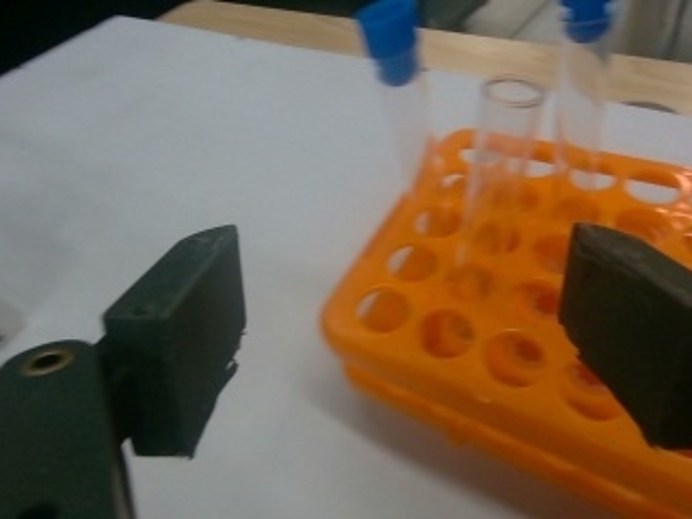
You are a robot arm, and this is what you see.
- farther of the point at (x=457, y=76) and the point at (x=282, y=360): point at (x=457, y=76)
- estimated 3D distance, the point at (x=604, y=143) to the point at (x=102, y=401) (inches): 11.1
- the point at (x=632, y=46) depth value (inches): 51.2
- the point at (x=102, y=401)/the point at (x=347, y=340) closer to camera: point at (x=102, y=401)
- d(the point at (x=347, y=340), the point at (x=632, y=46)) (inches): 60.9
